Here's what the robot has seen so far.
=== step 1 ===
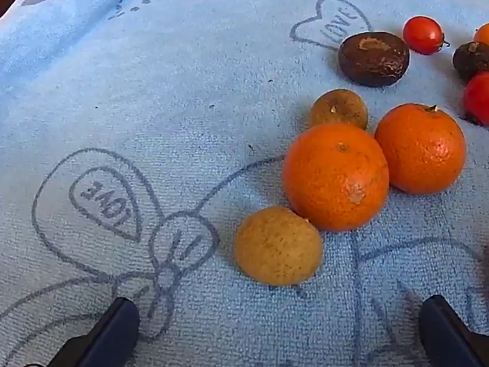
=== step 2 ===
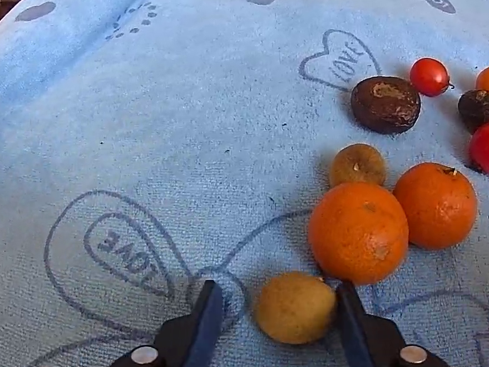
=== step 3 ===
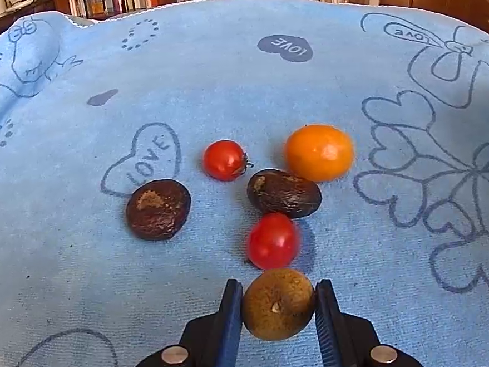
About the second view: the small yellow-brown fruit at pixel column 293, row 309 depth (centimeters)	11
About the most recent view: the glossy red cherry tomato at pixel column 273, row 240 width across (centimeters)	3
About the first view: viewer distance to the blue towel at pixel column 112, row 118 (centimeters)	17
